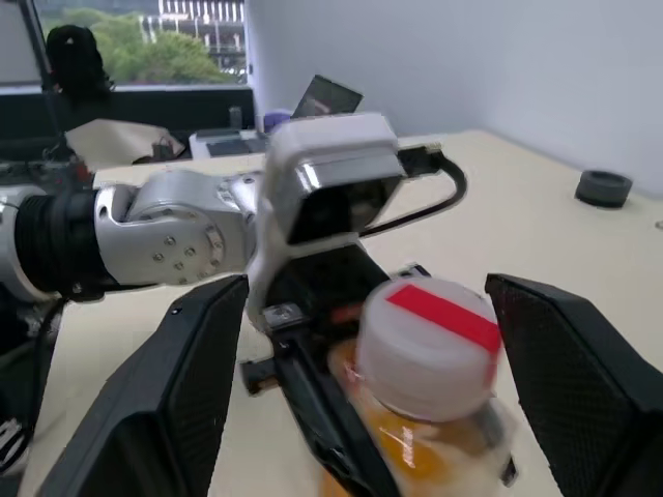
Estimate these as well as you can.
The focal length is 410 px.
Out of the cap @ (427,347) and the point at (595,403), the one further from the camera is the cap @ (427,347).
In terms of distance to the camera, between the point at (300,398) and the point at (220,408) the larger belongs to the point at (300,398).
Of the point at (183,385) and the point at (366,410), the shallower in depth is the point at (183,385).
